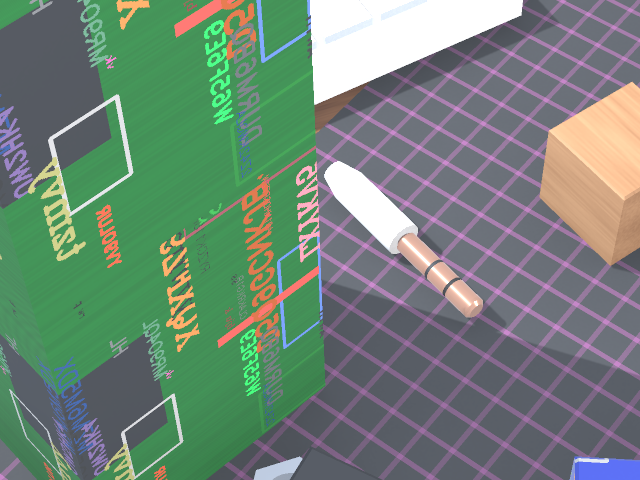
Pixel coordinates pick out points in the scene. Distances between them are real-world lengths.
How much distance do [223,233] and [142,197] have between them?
3.2 cm

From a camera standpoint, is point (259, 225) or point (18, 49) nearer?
point (18, 49)

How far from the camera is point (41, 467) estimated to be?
37.5 centimetres

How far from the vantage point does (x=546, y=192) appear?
17.10 inches

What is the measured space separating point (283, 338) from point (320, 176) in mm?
87

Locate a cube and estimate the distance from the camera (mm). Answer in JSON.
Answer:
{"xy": [598, 173], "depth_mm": 407}

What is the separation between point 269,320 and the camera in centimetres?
36.0

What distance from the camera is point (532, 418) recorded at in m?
0.397

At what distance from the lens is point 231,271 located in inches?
13.18

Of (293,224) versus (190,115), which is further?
(293,224)

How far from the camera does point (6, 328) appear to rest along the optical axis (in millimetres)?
319

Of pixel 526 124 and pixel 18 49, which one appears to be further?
pixel 526 124

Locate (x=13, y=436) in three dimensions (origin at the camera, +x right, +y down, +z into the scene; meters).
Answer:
(-0.074, 0.048, 0.380)

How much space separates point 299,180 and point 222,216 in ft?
0.071

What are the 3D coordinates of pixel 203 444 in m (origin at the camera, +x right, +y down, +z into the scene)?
(-0.028, 0.049, 0.375)

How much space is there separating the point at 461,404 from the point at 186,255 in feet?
0.362

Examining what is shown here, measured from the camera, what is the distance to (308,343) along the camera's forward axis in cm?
38.1

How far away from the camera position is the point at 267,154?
1.038 ft
